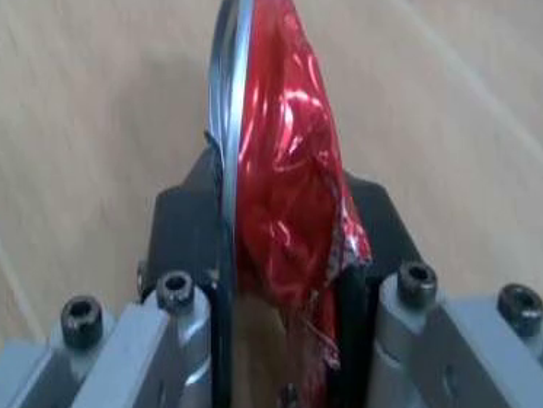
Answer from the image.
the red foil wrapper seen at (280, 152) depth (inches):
4
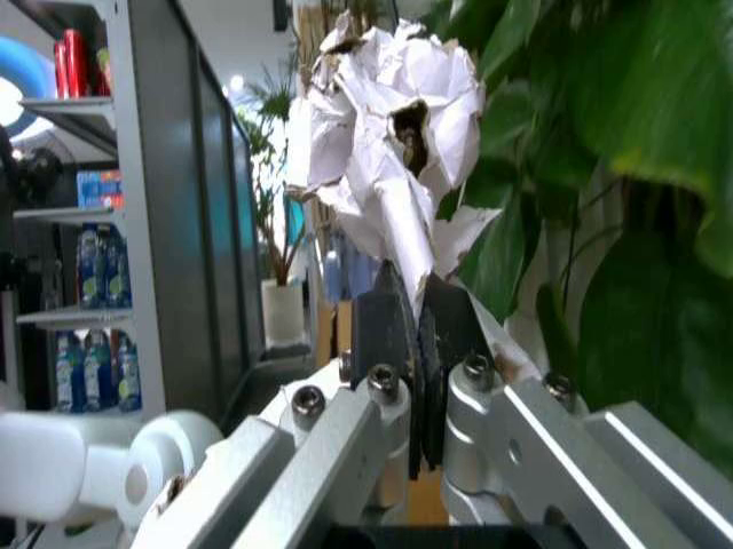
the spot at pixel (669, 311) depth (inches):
14
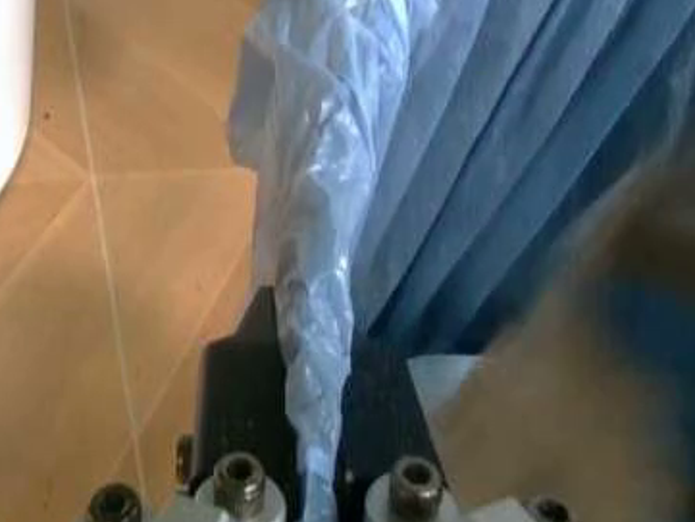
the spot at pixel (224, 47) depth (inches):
27
